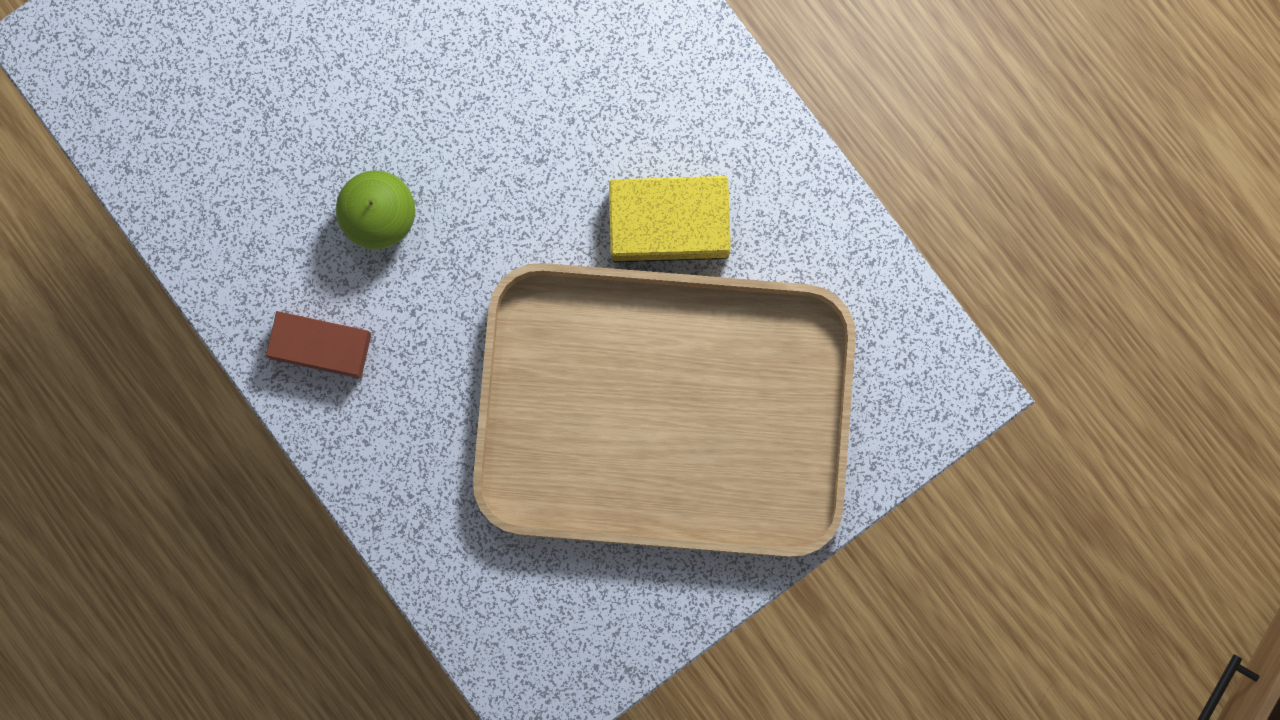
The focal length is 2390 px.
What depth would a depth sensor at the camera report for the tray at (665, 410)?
1.99 m
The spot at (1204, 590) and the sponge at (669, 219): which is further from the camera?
the spot at (1204, 590)
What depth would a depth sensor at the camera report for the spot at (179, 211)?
2.01 m
